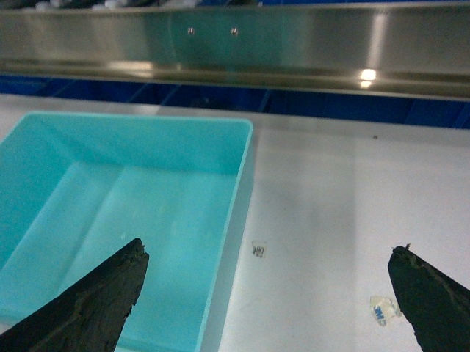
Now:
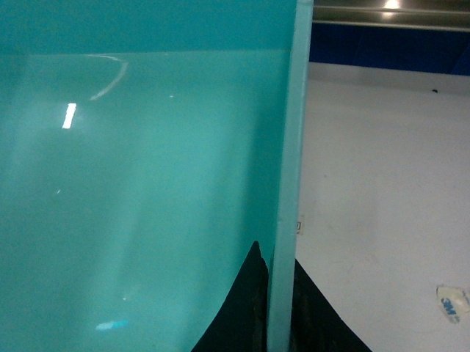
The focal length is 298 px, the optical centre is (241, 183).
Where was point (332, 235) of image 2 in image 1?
[287, 258]
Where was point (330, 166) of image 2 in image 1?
[288, 201]
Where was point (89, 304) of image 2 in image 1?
hidden
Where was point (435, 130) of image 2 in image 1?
[374, 168]
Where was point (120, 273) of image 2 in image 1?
hidden
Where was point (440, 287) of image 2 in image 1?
[373, 296]
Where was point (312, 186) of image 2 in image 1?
[273, 218]
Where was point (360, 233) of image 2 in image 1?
[310, 255]
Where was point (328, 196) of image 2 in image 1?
[286, 226]
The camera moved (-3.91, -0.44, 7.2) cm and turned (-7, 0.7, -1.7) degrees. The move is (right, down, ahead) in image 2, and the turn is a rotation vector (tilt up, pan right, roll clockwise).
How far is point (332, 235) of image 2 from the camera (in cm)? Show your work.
In image 1: (287, 258)
Lens distortion: small
Corrected for the turn = (287, 258) rotated by (7, -0.7, 1.7) degrees = (281, 221)
Disparity in x = 281 - 332 = -51 px
Pixels from centre = 281 - 241 = 40 px
Depth = (focal length * move right - pixels from centre * move ahead) / disparity = (298 * (-3.91) - 40 * 7.2) / (-51) = (-1165.18 - 288) / (-51) = -1453.18 / (-51) = 28.5 cm
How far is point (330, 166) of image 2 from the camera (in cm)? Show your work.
In image 1: (288, 201)
Lens distortion: small
Corrected for the turn = (288, 201) rotated by (7, -0.7, 1.7) degrees = (284, 166)
Disparity in x = 284 - 330 = -46 px
Pixels from centre = 284 - 241 = 43 px
Depth = (focal length * move right - pixels from centre * move ahead) / disparity = (298 * (-3.91) - 43 * 7.2) / (-46) = (-1165.18 - 309.6) / (-46) = -1474.78 / (-46) = 32.1 cm
